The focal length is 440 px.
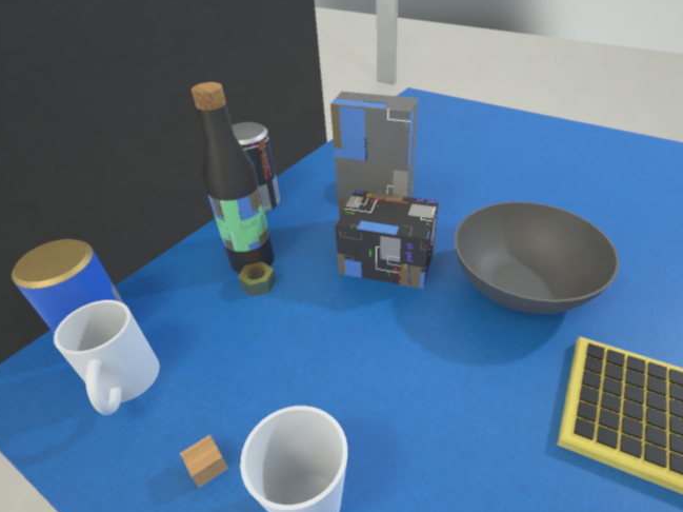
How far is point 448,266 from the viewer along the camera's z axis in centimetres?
58.1

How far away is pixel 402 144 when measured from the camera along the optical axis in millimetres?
529

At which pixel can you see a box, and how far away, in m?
(374, 143), 0.541 m

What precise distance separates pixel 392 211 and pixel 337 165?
97 mm

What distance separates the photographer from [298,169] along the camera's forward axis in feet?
2.624

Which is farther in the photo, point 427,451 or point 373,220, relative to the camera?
point 373,220

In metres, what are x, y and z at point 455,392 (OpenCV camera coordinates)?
(0.115, 0.137, 0.436)

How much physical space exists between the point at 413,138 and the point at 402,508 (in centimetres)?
39.9

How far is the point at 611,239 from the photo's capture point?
0.600 metres

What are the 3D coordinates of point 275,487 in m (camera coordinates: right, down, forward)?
(-0.053, 0.187, 0.354)

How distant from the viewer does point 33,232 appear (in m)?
0.752

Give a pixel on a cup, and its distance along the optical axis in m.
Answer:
(297, 468), 0.372 m

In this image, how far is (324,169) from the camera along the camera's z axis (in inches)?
31.28

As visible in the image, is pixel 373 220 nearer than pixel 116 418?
No

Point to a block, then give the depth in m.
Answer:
[203,460], 0.377 m

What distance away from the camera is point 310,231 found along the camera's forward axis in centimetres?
65.8

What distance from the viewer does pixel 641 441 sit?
0.367 m

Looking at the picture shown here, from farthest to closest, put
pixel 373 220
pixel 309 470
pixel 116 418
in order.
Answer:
1. pixel 373 220
2. pixel 116 418
3. pixel 309 470

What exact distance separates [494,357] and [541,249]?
0.618 feet

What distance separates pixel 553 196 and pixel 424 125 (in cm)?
32.0
